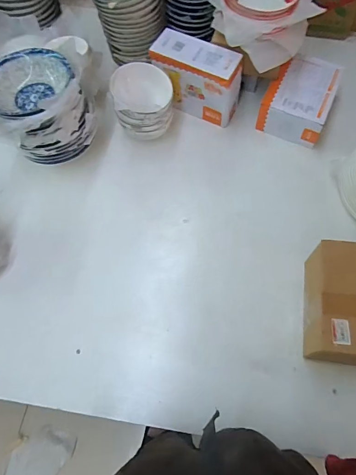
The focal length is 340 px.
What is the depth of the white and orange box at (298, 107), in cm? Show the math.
Edges: (313, 58), (283, 139)
Real size ≈ 24.6 cm
Apparent size = √((313 − 283)² + (139 − 58)²) = 86 px
Depth = focal length × real size ÷ apparent size = 340 × 24.6 ÷ 86 = 97.3 cm
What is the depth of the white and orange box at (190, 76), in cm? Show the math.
Edges: (149, 55), (240, 87)
Real size ≈ 26.5 cm
Apparent size = √((240 − 149)² + (87 − 55)²) = 96 px
Depth = focal length × real size ÷ apparent size = 340 × 26.5 ÷ 96 = 93.9 cm
